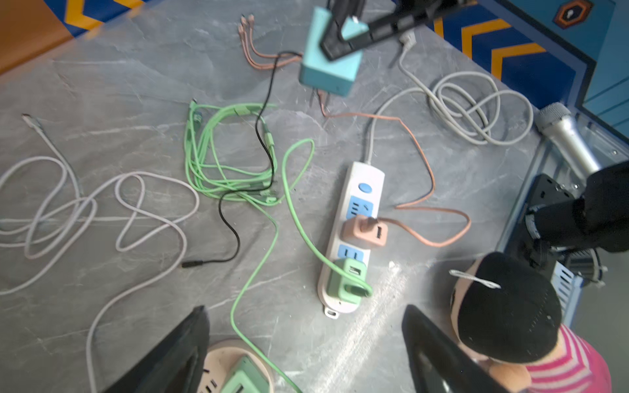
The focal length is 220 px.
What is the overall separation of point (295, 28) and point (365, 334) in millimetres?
504

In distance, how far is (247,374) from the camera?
0.638 ft

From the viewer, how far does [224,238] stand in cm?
29.3

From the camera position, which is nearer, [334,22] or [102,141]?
[334,22]

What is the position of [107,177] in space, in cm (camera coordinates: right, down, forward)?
(-26.6, -1.8, 29.5)

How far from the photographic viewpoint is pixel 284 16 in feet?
1.439

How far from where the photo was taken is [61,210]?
0.274 metres

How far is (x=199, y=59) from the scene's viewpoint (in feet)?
1.236

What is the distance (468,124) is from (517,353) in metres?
0.345

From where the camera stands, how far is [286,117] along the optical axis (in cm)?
36.6

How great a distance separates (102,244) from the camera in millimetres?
270

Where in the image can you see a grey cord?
(370, 140)

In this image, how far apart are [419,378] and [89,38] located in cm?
57.0

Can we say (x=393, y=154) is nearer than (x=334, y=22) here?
No

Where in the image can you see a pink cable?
(468, 224)

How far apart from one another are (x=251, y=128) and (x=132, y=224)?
0.200m

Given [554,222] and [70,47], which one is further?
[70,47]

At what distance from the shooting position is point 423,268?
321 mm

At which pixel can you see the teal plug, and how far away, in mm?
(326, 74), 158 mm

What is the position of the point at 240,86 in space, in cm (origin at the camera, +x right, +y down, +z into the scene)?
(-11.1, -16.6, 37.2)
